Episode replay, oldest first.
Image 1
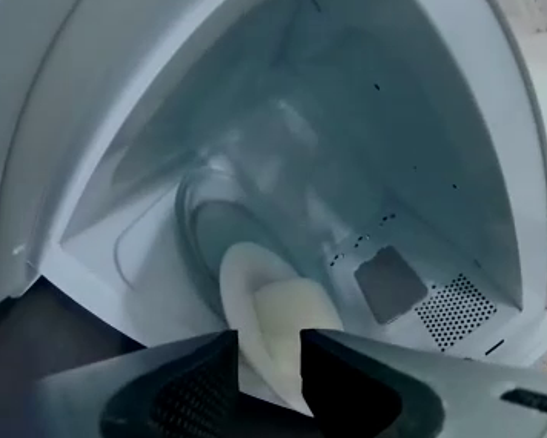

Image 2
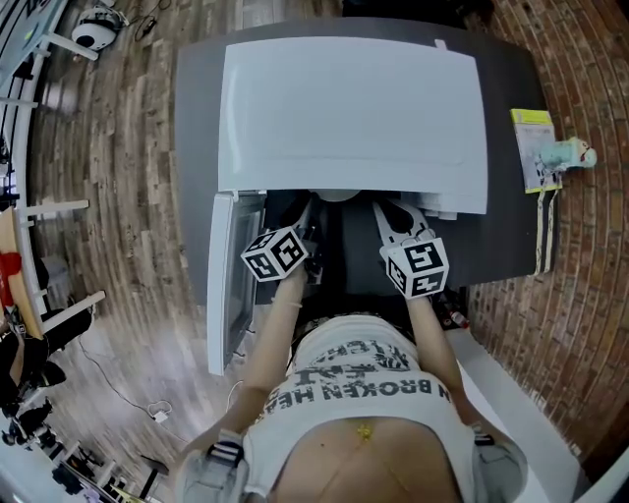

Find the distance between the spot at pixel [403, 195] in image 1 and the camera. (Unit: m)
0.297m
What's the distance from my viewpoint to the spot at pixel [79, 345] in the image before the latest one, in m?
0.097m
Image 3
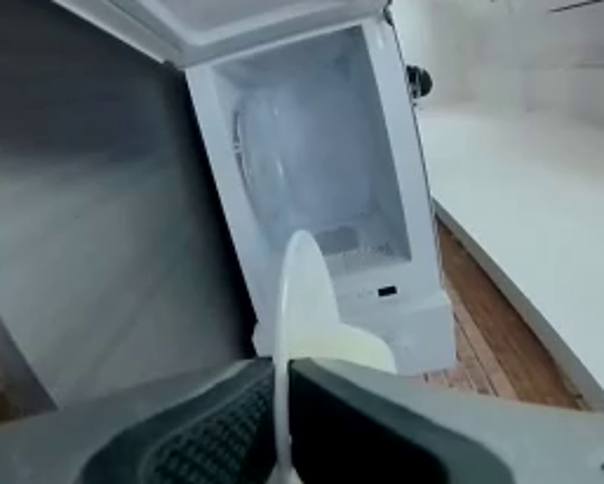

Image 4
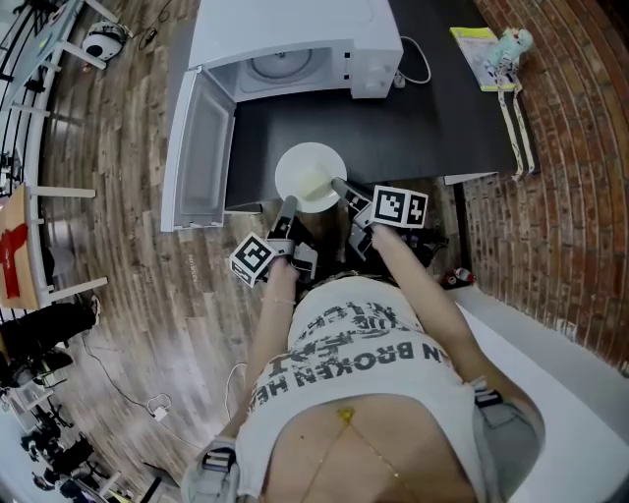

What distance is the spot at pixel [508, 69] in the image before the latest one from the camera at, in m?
3.321m
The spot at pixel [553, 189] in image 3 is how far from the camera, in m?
1.631m
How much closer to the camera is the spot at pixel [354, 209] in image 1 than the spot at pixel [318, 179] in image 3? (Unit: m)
0.296m
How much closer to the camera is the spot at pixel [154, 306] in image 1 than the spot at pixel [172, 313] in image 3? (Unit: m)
0.183m
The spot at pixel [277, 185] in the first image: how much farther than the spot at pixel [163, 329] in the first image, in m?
0.244m
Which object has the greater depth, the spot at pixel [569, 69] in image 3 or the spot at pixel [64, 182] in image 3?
The spot at pixel [569, 69] in image 3
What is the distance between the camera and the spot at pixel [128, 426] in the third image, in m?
0.069m
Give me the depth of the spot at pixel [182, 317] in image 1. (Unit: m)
0.123m
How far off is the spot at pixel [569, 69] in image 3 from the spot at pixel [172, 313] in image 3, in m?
3.497m
